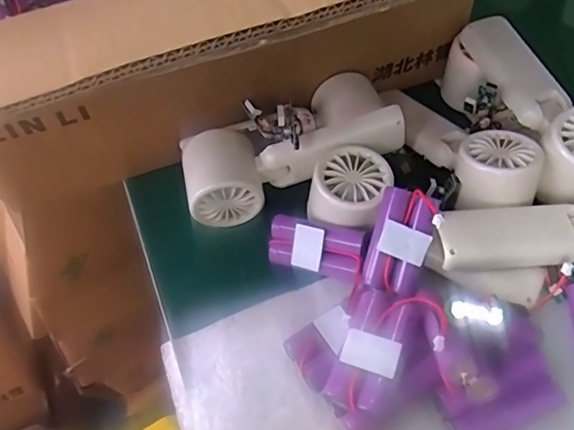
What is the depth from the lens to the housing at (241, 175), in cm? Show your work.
Opposite edges: (183, 173), (404, 144)
True size parallel to the image plane ≈ 16.6 cm
Size in the image = sqrt((404 - 183)^2 + (173 - 144)^2) = 223 px
Focal length ≈ 500 px
Depth = focal length * true size / size in the image = 500 * 16.6 / 223 = 37.2 cm
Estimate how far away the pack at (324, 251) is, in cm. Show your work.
Opposite edges: (271, 234), (364, 254)
True size parallel to the image plane ≈ 6.5 cm
Size in the image = sqrt((364 - 271)^2 + (254 - 234)^2) = 95 px
Depth = focal length * true size / size in the image = 500 * 6.5 / 95 = 34.2 cm
